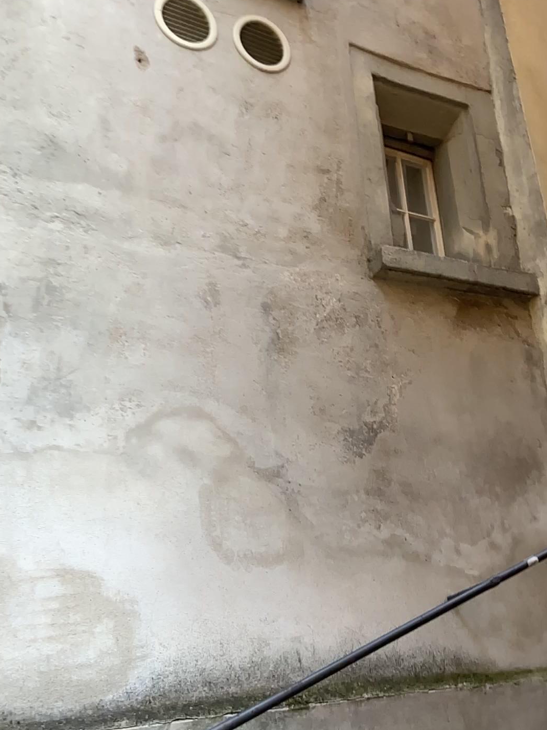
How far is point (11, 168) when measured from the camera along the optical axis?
2726 millimetres

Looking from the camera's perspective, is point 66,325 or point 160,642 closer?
point 160,642

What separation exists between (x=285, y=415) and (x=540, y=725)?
1.30 m

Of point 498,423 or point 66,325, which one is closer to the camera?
point 66,325

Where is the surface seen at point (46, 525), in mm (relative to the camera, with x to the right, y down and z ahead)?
(-620, 439, 2304)

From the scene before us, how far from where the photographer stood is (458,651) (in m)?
2.65

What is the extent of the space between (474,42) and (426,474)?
7.49 feet

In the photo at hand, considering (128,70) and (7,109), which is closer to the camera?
(7,109)

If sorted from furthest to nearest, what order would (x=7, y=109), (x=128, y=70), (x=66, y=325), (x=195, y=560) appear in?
(x=128, y=70) > (x=7, y=109) > (x=66, y=325) > (x=195, y=560)

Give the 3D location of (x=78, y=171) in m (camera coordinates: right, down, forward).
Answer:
(-0.64, -0.64, 2.84)

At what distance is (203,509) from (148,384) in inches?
17.2

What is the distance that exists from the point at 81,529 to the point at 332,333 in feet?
4.00

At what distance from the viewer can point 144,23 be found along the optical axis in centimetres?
318

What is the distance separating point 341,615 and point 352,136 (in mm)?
1962

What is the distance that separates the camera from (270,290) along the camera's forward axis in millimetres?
3056

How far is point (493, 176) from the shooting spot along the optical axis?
151 inches

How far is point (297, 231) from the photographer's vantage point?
322 cm

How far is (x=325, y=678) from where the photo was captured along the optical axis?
93.7 inches

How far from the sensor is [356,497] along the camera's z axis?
2817 millimetres

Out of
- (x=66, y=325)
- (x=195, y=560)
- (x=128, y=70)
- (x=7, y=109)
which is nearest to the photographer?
(x=195, y=560)

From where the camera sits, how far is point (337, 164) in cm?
343

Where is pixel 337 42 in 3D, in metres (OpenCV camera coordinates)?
(0.27, -1.37, 3.65)

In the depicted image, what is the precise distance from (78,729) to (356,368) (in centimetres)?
158
